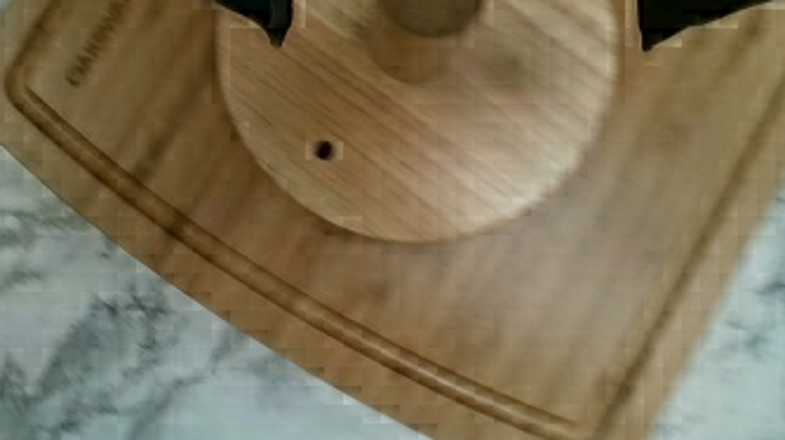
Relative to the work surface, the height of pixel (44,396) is 0.000 m.
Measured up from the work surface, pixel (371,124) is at 0.043 m.
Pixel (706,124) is 0.016 m above the work surface.
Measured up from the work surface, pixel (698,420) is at 0.000 m.
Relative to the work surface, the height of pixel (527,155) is 0.042 m.
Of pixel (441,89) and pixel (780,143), pixel (780,143) is lower.
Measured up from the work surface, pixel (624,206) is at 0.018 m.
